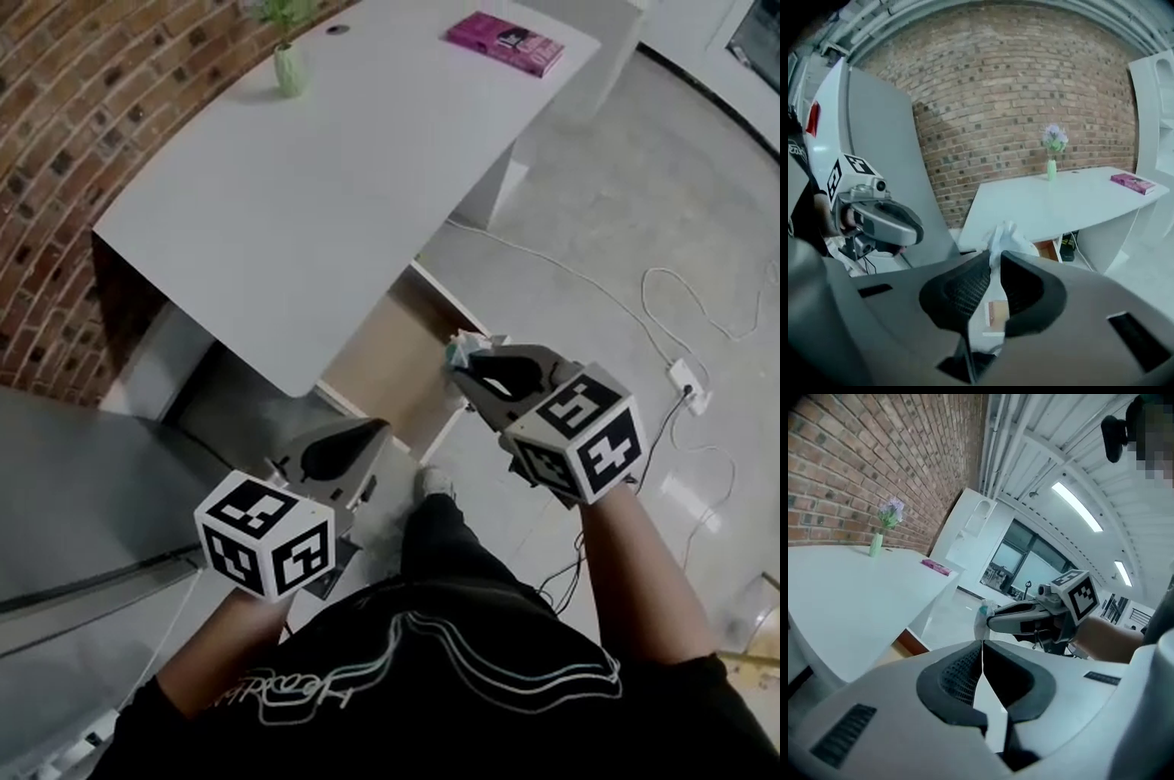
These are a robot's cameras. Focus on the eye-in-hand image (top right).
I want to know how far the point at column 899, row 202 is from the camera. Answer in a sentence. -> Looking through the camera, the point at column 899, row 202 is about 55.0 cm away.
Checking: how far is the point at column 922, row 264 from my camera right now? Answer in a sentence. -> The point at column 922, row 264 is at a depth of 61.1 cm.
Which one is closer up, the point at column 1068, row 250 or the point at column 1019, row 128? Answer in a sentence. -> Measured from the camera, the closer of the point at column 1068, row 250 and the point at column 1019, row 128 is the point at column 1019, row 128.
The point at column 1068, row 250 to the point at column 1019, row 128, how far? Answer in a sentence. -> The distance separating the point at column 1068, row 250 and the point at column 1019, row 128 is roughly 119.7 cm.
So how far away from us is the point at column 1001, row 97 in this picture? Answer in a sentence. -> The camera sees the point at column 1001, row 97 at a depth of 66.4 cm.
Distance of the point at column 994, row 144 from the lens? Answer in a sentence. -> The point at column 994, row 144 appears at a camera distance of 80.0 cm.
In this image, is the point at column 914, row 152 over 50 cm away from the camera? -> yes
